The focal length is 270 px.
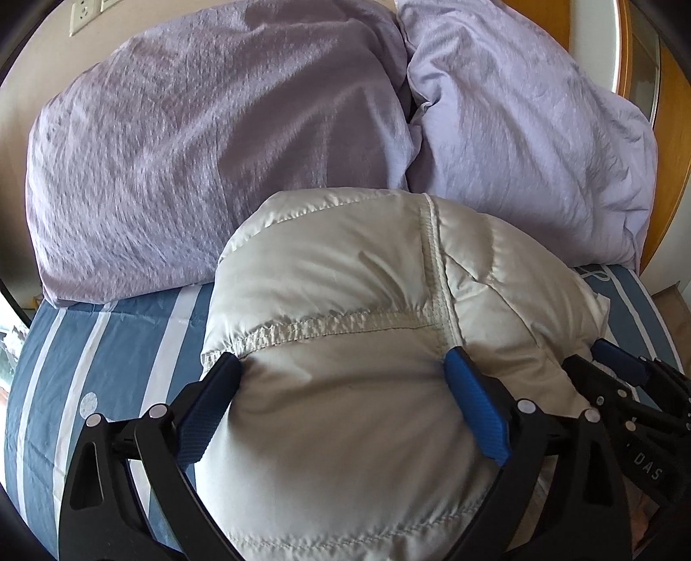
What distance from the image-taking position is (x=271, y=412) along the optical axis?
0.310 ft

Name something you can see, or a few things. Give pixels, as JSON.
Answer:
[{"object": "blue striped bed sheet", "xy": [108, 345]}]

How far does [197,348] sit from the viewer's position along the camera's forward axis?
0.220 m

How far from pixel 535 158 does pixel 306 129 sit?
23.6 cm

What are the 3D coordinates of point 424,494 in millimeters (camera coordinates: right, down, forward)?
(28, 77, 69)

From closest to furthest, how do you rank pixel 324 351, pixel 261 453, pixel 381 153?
pixel 261 453 → pixel 324 351 → pixel 381 153

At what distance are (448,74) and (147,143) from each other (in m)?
0.292

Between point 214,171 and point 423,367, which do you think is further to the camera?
point 214,171

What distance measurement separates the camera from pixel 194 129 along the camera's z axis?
0.175 meters

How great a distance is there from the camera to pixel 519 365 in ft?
0.329

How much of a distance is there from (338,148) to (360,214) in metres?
0.124

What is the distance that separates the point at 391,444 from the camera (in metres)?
0.085

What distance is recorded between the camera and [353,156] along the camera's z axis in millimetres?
233

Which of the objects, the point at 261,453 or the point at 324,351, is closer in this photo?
the point at 261,453

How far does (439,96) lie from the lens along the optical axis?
0.697 ft

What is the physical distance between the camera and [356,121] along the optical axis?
221 mm

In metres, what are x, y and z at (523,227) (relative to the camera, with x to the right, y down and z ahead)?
(0.203, -0.060, 0.251)

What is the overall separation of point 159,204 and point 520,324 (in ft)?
0.928
